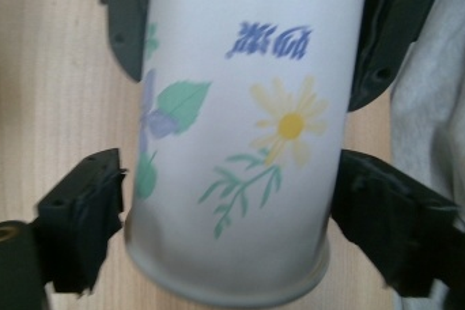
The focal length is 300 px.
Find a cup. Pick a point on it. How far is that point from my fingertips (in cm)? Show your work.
Where the fingertips would meet: pixel (222, 182), depth ≈ 11.4 cm
Cup: pixel (248, 65), depth ≈ 5.6 cm
Forward = object depth - fingertip depth = 5.6 - 11.4 = -5.8 cm
Right of the fingertips ≈ 0.0 cm
Down from the fingertips ≈ -2.6 cm
Distance = sqrt(forward^2 + right^2 + down^2) = sqrt((-5.8)^2 + 0.0^2 + (-2.6)^2) = 6.4 cm
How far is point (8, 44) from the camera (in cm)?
17.3
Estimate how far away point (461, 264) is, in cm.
6.1
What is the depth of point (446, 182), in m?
0.200
